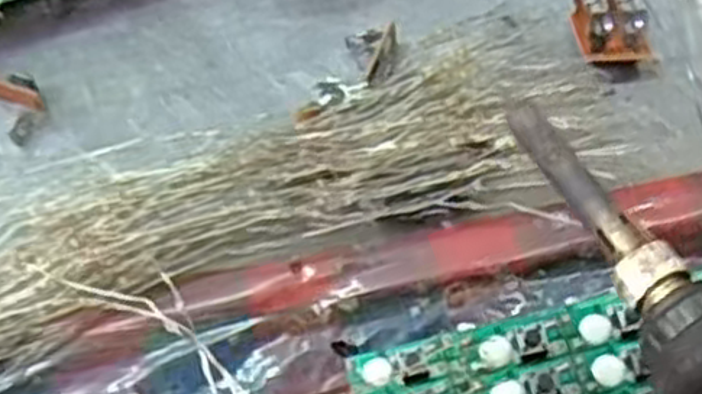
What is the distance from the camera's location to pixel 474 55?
0.265 meters

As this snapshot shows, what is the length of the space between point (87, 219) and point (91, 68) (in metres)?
0.058

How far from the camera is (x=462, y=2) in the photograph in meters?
0.289

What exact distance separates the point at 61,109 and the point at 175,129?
0.102 feet

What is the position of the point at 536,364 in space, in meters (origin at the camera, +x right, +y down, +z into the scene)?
(0.039, 0.035, 0.209)

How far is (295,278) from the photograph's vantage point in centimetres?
24.8

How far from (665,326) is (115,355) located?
0.133m

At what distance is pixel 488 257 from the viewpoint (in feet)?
0.816

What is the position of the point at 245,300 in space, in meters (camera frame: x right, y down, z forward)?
(-0.025, 0.025, 0.248)

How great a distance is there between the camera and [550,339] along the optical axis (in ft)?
0.691

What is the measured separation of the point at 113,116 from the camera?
279 millimetres

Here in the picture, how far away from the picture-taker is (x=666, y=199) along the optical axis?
9.88 inches

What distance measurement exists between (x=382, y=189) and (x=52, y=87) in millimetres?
97

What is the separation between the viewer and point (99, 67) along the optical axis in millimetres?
285

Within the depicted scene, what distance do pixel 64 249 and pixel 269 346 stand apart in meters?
0.052

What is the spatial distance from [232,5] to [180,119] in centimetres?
3.9

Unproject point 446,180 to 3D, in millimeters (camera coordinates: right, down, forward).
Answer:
(24, -4, 252)

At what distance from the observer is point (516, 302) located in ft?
0.803
